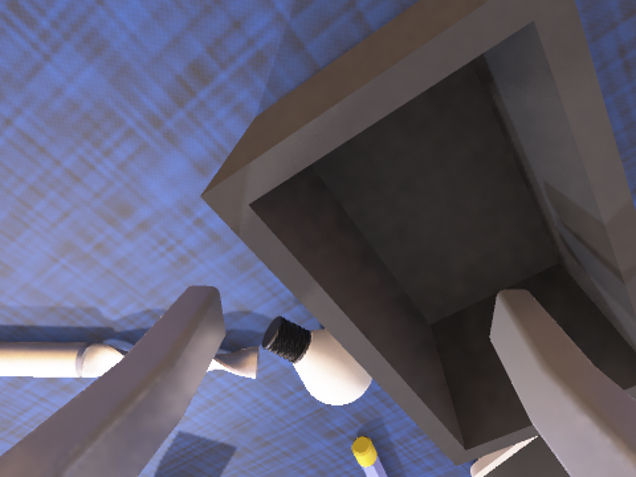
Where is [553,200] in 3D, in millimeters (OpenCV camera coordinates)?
(56, -9, 89)

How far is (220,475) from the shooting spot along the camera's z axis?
0.654 feet

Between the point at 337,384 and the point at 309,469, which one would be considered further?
the point at 309,469

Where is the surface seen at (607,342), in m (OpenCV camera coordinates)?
(0.076, 0.027, 0.096)

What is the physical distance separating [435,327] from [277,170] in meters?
0.099

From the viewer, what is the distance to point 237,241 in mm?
129

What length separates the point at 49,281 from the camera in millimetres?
140

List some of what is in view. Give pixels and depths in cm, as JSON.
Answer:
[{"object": "bulb", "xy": [318, 361], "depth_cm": 12.7}, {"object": "tray", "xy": [453, 211], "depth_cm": 11.6}]

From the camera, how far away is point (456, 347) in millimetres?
125

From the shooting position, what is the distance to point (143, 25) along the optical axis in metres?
0.098

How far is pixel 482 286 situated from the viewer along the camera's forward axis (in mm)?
130

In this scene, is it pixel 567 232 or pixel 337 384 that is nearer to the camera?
pixel 567 232

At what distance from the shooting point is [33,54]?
103 mm

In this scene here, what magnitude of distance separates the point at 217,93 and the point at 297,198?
0.040m

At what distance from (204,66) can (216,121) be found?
0.013 m

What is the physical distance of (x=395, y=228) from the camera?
0.394 feet
